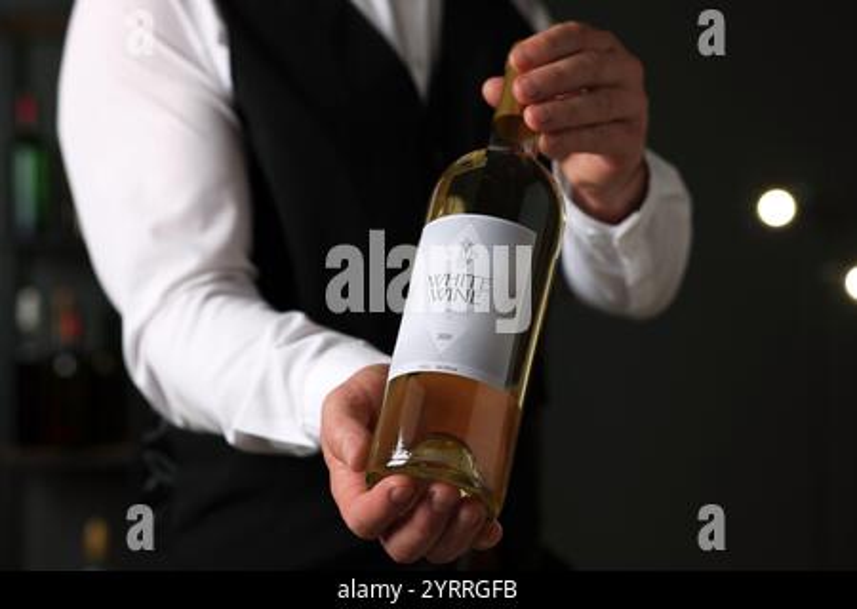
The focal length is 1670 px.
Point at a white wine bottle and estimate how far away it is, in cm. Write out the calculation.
Location: (471, 318)
Edge pixels: (437, 478), (513, 71)
Size in pixels = sqrt((513 - 437)^2 + (478 - 71)^2) = 414 px
Real size: about 23.7 cm
Depth = focal length * real size / size in pixels = 1670 * 23.7 / 414 = 95.6 cm
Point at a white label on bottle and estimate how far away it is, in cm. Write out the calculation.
Location: (467, 299)
Edge pixels: (442, 372), (494, 217)
Size in pixels = sqrt((494 - 442)^2 + (372 - 217)^2) = 163 px
Real size: about 9.1 cm
Depth = focal length * real size / size in pixels = 1670 * 9.1 / 163 = 93.2 cm
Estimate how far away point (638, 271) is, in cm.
132.5
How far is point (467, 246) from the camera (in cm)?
93.9
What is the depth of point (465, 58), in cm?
137.7
